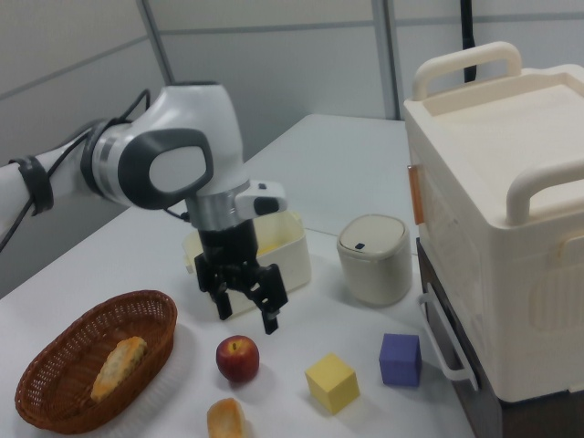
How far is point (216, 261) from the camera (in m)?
0.725
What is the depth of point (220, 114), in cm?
65.7
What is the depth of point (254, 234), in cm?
74.0
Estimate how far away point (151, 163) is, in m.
0.595
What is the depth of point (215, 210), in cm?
68.7
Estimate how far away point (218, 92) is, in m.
0.657
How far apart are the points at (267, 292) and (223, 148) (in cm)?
19.7
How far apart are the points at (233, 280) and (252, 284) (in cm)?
2.6
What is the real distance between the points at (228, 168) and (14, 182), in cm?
24.0
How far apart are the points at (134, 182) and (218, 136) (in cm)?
11.9
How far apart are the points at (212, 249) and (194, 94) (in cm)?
20.1
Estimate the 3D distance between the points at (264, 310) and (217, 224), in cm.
13.8
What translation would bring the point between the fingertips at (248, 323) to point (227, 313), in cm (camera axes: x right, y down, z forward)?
-3.3, -1.0, 2.6
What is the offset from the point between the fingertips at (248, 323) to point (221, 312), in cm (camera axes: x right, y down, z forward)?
-4.2, -1.3, 1.6
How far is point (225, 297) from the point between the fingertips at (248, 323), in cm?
5.3
